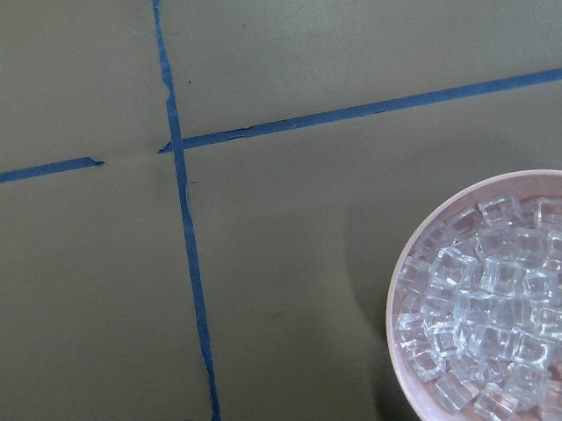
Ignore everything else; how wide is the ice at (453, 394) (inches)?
1.1 in

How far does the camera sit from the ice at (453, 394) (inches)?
About 12.0 in.

